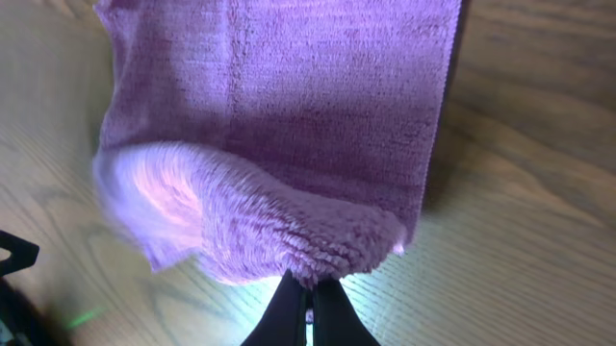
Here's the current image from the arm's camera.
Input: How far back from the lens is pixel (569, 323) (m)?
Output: 0.157 m from the camera.
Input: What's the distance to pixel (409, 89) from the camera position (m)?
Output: Approximately 0.176 m.
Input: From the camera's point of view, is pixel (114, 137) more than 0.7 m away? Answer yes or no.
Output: no
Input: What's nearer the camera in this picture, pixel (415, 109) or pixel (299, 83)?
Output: Pixel (415, 109) sits closer.
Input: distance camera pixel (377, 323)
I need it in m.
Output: 0.202 m, roughly.
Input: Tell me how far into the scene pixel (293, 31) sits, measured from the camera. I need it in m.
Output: Around 0.202 m.
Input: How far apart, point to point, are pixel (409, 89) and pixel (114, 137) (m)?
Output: My estimate is 0.258 m.
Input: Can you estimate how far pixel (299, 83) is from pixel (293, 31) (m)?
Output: Looks like 0.034 m.
